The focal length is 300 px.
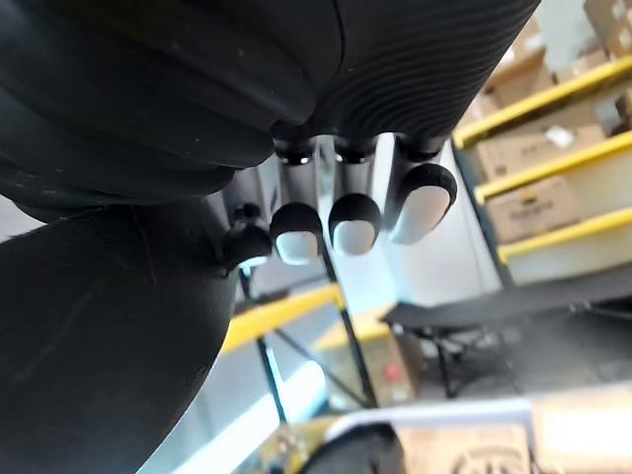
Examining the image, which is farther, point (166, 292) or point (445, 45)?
point (166, 292)

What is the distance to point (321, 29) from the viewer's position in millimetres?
51

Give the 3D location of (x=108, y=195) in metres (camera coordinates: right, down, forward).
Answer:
(-0.049, -0.013, 0.073)

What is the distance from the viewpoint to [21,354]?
62mm

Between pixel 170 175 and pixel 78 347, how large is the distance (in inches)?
1.74

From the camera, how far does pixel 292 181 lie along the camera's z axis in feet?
0.372

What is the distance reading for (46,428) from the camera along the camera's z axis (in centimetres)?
6.6

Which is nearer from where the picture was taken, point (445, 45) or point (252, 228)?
point (445, 45)

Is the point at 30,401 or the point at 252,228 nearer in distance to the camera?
the point at 30,401

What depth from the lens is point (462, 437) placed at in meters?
0.335

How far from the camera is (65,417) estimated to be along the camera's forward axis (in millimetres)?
64

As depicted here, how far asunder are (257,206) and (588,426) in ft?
1.254

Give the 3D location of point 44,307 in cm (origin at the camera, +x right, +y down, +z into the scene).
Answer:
(-5.8, 1.3, 6.4)

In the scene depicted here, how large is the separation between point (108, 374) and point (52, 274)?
2.7 centimetres

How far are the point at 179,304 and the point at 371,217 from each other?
0.071m

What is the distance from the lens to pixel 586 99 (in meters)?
1.080

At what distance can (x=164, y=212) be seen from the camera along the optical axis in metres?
0.093

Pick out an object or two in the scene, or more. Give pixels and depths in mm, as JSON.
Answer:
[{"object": "housing", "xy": [98, 335], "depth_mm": 70}]
